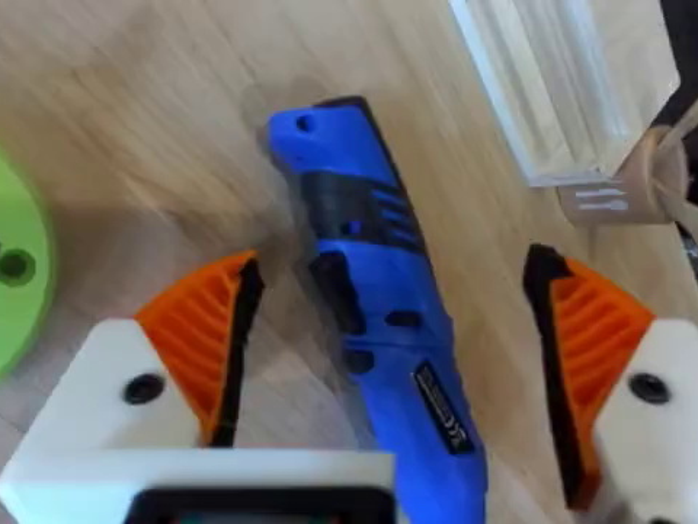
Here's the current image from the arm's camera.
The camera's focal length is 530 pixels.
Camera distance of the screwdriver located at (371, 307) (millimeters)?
approx. 203mm
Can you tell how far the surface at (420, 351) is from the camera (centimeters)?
approx. 20.9cm
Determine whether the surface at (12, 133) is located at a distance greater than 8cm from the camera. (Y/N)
Y
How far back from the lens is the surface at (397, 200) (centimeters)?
approx. 20.4cm
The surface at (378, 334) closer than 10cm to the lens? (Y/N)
N
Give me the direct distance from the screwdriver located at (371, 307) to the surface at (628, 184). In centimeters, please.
approx. 19.4cm
